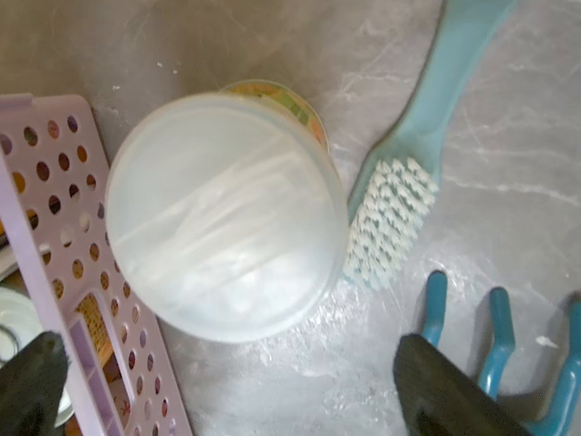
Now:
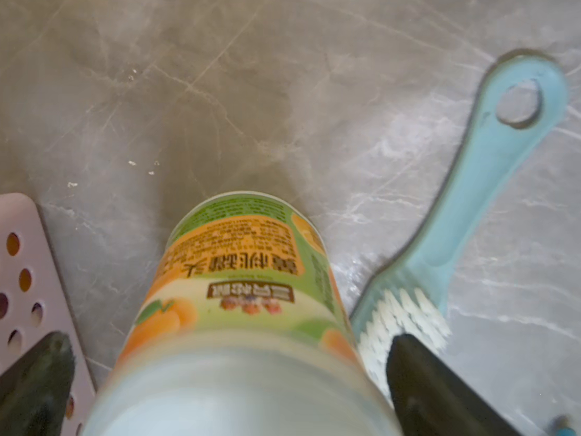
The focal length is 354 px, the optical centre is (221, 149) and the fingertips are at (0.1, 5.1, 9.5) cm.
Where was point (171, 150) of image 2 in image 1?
[189, 50]
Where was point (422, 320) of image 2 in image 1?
[416, 187]
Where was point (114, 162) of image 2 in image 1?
[146, 65]
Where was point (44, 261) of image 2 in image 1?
[96, 147]
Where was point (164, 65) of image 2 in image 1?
out of view
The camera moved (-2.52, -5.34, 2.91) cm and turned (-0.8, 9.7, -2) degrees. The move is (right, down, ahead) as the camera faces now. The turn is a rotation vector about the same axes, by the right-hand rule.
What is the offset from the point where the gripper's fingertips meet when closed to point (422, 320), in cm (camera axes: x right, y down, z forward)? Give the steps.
Same point in image 1: (416, 187)
Lens distortion: small
Without the rotation = (416, 187) rotated by (0.8, -9.7, 2) degrees = (342, 185)
Disparity in y = 185 - 320 = -135 px
Pixels from centre = 185 - 149 = 36 px
Depth = (focal length * move down - pixels from centre * move ahead) / disparity = (354 * (-5.34) - 36 * 2.91) / (-135) = (-1890.36 - 104.76) / (-135) = -1995.12 / (-135) = 14.8 cm
Right of the camera: about 8.4 cm
Down from the camera: about 6.7 cm
Offset = (right, down, depth) - fingertips = (8.4, 6.7, 14.8) - (0.1, 5.1, 9.5) = (8.3, 1.6, 5.3) cm
Between the fingers? no
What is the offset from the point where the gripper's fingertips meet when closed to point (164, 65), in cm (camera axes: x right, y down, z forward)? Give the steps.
Same point in image 1: out of view, so can't triangulate
Depth by eye: about 14.5 cm
Right of the camera: about -2.4 cm
Down from the camera: about -3.2 cm
Offset = (right, down, depth) - fingertips = (-2.4, -3.2, 14.5) - (0.1, 5.1, 9.5) = (-2.5, -8.3, 5.0) cm
Between the fingers? no
